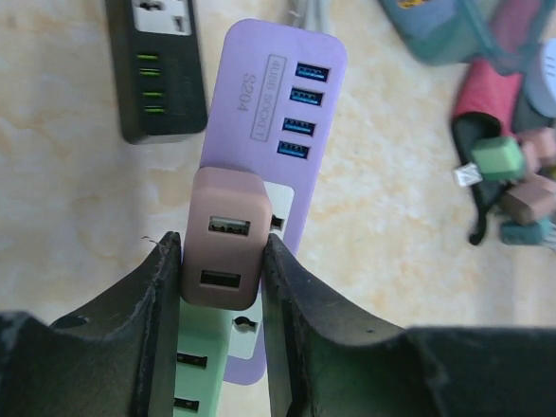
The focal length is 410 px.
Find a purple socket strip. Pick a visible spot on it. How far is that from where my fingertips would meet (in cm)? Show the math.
Where the fingertips would meet: at (222, 242), depth ≈ 14.9 cm
Purple socket strip: at (284, 62), depth ≈ 15.9 cm
Forward = object depth - fingertip depth = 15.9 - 14.9 = 1.0 cm
Right of the fingertips ≈ 2.4 cm
Down from the fingertips ≈ -6.9 cm
Distance = √(forward² + right² + down²) = √(1.0² + 2.4² + (-6.9)²) = 7.4 cm
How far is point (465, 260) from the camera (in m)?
0.467
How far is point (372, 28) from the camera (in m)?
0.400
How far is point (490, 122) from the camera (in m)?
0.477
